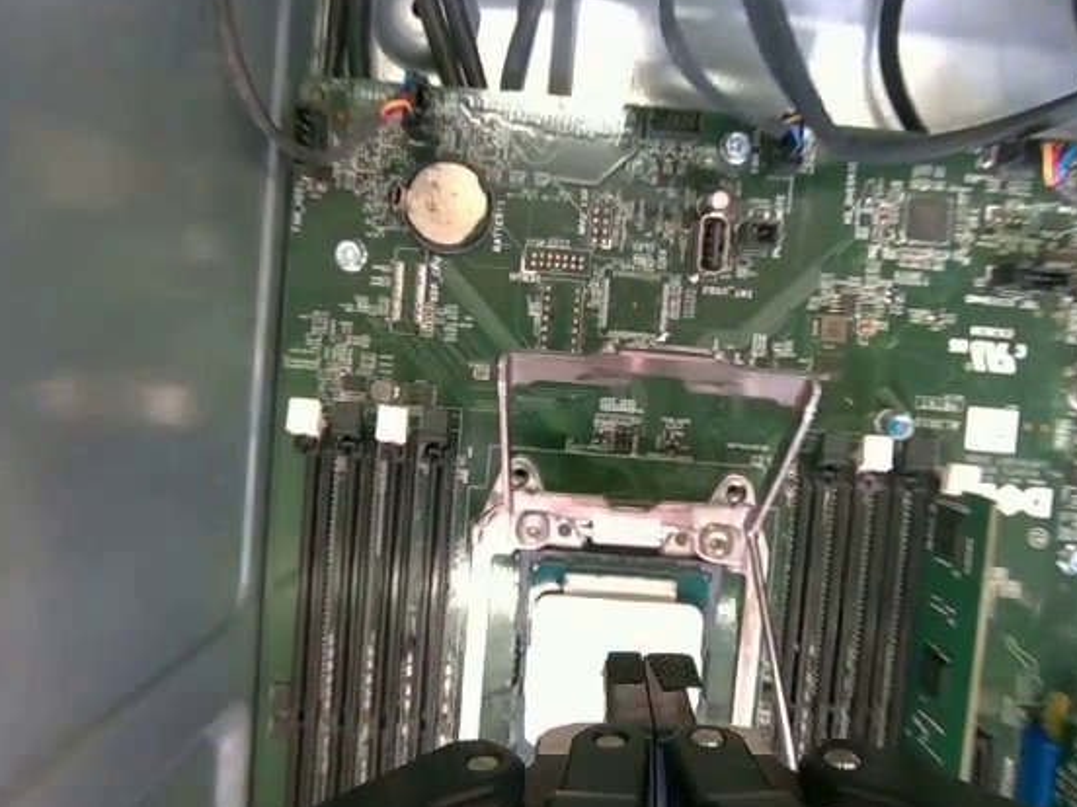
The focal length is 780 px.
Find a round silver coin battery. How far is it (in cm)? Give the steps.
Position in the image: (447, 203)
Edge pixels: (421, 165), (474, 243)
Size in pixels = √((474 - 421)² + (243 - 165)²) = 94 px
True size ≈ 2.3 cm
Depth = focal length × true size / size in pixels = 780 × 2.3 / 94 = 19.1 cm
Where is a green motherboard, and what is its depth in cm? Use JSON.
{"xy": [916, 305], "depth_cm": 20.3}
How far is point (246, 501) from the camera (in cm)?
19.2
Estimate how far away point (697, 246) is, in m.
0.189
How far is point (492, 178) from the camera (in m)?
0.198
